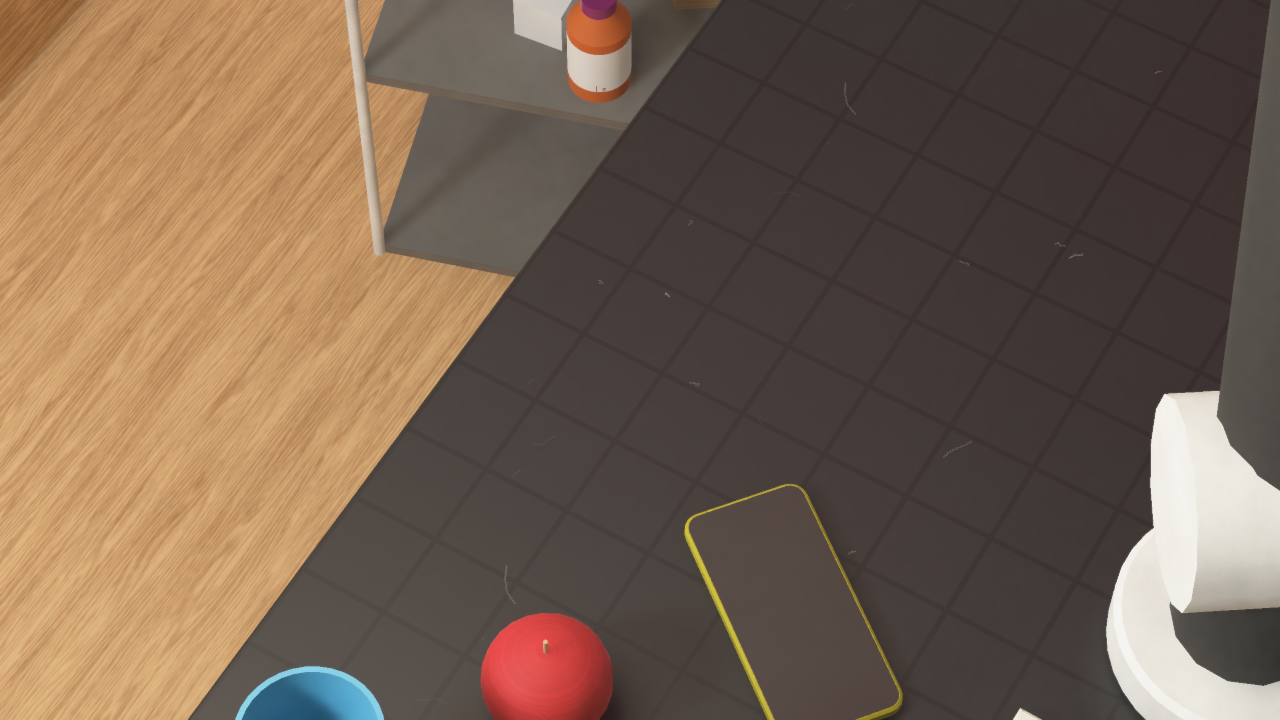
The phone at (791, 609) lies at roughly 6 ft from the camera.
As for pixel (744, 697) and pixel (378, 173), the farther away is pixel (378, 173).
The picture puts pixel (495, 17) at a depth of 9 ft.
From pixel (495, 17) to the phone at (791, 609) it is 4 ft.
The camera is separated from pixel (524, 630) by 5 ft.
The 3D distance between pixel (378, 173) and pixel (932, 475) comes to 4 ft.
